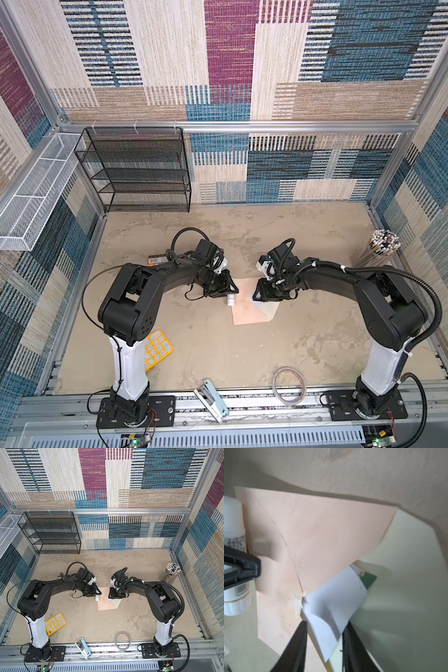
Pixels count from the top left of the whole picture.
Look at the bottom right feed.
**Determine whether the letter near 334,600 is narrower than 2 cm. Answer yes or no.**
No

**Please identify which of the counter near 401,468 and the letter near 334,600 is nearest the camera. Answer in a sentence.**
Measured from the camera, the closer of the counter near 401,468 and the letter near 334,600 is the counter.

